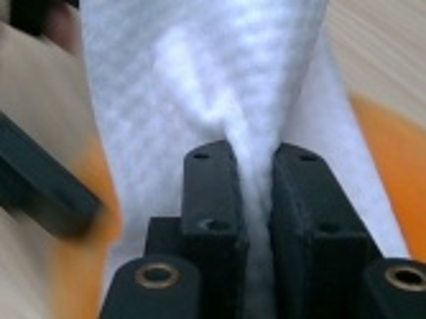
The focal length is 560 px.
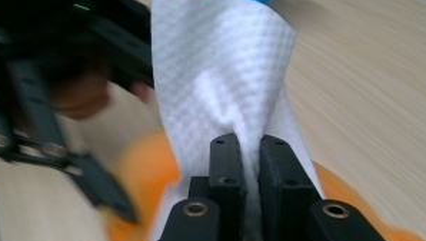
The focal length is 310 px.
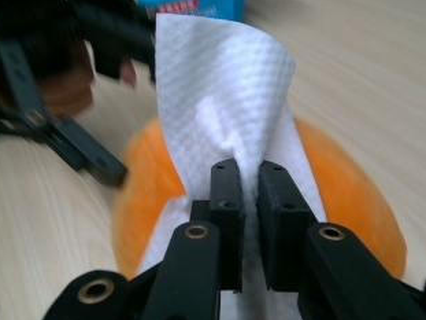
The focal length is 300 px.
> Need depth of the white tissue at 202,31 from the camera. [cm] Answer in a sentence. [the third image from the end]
The estimated depth of the white tissue at 202,31 from the camera is 11.5 centimetres.
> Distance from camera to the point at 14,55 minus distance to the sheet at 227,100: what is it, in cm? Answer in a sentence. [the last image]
Along the optical axis, the point at 14,55 is offset behind the sheet at 227,100 by 3.2 centimetres.
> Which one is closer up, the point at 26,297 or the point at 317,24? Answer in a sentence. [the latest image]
For the point at 26,297 versus the point at 317,24, closer to the camera is the point at 26,297.
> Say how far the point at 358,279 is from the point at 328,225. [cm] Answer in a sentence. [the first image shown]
The 3D distance between the point at 358,279 and the point at 328,225 comes to 0.8 centimetres.
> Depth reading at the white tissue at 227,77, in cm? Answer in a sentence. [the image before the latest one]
The distance between the lens and the white tissue at 227,77 is 10.8 centimetres.
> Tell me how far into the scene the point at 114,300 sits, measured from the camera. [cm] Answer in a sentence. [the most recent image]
The z-distance from the camera to the point at 114,300 is 5.2 centimetres.
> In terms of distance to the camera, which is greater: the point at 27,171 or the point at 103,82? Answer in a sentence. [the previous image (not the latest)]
Comparing how far the point at 27,171 and the point at 103,82 are from the camera, the farther is the point at 27,171.
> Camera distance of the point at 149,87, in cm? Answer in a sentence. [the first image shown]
The camera sees the point at 149,87 at a depth of 11.8 centimetres.
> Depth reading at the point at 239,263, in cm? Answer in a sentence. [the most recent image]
The image puts the point at 239,263 at a depth of 7.5 centimetres.
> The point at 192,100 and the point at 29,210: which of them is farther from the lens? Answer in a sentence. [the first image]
Comparing how far the point at 192,100 and the point at 29,210 are from the camera, the farther is the point at 29,210.
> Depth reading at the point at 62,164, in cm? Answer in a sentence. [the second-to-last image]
Looking through the camera, the point at 62,164 is about 12.9 centimetres away.
